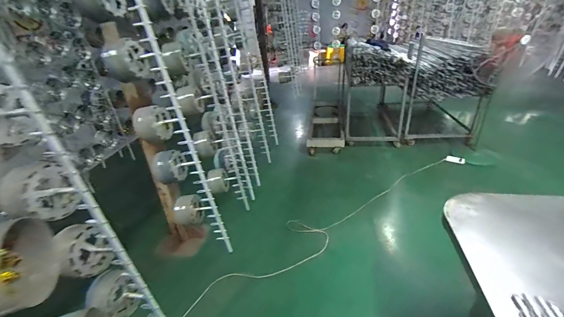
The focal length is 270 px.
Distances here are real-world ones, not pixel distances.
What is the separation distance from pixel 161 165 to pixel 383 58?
2307 millimetres

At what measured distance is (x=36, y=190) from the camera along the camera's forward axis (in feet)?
1.983

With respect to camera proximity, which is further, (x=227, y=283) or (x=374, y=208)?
(x=374, y=208)

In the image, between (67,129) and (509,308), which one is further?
(67,129)

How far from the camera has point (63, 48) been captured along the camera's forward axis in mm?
1533

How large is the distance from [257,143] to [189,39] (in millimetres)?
949

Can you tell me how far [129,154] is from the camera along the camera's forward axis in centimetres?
231.6

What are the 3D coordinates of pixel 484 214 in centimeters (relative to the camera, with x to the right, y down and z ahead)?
(85.0, 23.5, 113.2)

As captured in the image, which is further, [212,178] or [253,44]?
[253,44]

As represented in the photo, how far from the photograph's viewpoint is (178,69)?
1222 millimetres

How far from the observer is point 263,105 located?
7.153ft

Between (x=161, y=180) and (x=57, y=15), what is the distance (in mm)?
1073

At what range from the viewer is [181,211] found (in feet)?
3.986

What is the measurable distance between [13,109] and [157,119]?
47.7 cm

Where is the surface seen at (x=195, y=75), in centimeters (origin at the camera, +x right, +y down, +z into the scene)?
(-41.4, -39.8, 129.8)

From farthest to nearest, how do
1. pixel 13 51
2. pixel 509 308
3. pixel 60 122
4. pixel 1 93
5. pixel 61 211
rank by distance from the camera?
1. pixel 60 122
2. pixel 13 51
3. pixel 509 308
4. pixel 61 211
5. pixel 1 93

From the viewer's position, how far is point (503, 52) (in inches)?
85.93

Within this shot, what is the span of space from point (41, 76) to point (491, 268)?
7.252ft

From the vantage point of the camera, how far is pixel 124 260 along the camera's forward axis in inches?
28.27

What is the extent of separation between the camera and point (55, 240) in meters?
0.661

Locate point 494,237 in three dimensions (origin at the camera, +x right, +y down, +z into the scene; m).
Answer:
(0.811, 0.302, 1.031)

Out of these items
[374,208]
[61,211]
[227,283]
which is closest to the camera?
[61,211]

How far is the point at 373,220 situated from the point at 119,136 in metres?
2.162
